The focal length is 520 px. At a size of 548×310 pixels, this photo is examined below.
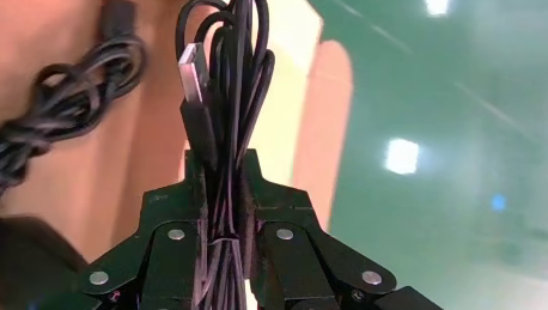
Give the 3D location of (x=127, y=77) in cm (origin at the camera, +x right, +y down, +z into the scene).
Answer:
(-9.4, -5.0, 32.4)

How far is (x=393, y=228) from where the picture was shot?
1.979 ft

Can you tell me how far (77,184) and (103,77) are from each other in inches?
2.79

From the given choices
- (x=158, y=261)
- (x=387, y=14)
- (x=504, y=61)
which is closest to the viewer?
(x=158, y=261)

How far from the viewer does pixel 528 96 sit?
34.20 inches

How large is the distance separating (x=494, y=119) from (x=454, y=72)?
0.453ft

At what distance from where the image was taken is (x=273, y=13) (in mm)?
418

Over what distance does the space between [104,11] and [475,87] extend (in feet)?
1.81

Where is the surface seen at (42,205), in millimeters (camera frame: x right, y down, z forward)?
(-143, 31, 304)

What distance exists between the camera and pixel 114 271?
10.0cm

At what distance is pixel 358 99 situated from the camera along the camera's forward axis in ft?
1.78

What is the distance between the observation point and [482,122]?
756 mm

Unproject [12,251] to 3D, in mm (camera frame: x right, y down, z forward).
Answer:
(-137, 51, 254)

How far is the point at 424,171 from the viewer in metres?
0.65

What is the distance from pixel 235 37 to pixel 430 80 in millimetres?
545

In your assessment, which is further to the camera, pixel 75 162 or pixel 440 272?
pixel 440 272

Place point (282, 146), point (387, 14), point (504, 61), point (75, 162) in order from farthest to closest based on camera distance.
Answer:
point (504, 61), point (387, 14), point (282, 146), point (75, 162)

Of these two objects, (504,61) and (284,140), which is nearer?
(284,140)

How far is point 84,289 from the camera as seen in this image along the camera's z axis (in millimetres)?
94

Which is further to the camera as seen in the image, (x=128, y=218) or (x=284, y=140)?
(x=284, y=140)

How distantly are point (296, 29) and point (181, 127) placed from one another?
0.17 m

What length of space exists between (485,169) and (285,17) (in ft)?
1.49

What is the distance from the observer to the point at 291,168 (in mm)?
472
